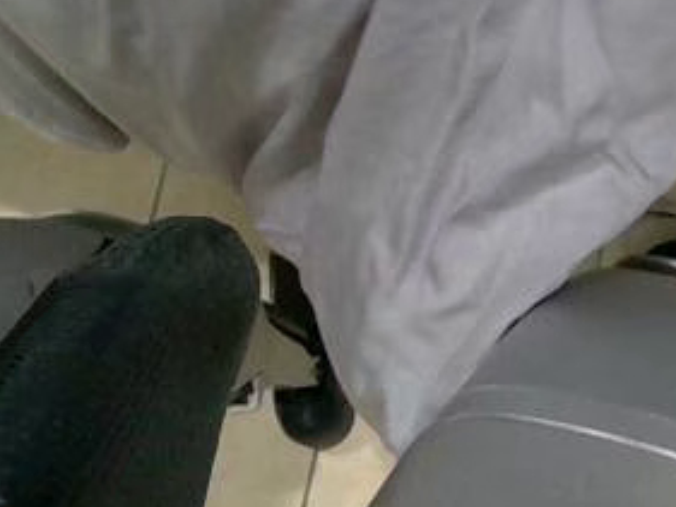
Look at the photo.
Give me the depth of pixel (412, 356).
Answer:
Somewhere near 29.9 cm.
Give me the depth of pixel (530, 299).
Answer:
Somewhere near 28.4 cm.
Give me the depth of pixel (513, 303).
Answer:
Somewhere near 28.4 cm.
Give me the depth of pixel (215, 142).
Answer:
Somewhere near 42.0 cm.
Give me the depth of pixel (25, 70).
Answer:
Somewhere near 41.3 cm.
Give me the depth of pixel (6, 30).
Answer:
Somewhere near 38.9 cm.
